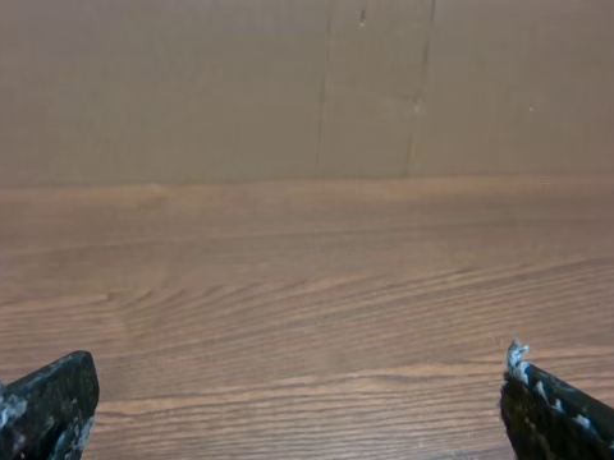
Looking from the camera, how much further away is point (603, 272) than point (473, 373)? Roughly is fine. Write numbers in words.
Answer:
Thirteen centimetres
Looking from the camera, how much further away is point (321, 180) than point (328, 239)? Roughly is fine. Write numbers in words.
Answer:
Fifteen centimetres
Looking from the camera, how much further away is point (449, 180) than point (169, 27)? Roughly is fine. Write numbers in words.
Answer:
Fifteen centimetres
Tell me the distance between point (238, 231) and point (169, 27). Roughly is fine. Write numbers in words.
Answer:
Twenty-seven centimetres
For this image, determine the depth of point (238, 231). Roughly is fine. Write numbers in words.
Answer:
Forty-nine centimetres
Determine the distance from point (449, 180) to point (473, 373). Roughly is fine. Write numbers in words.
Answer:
Forty centimetres
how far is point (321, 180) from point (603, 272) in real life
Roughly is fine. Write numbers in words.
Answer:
Thirty-seven centimetres
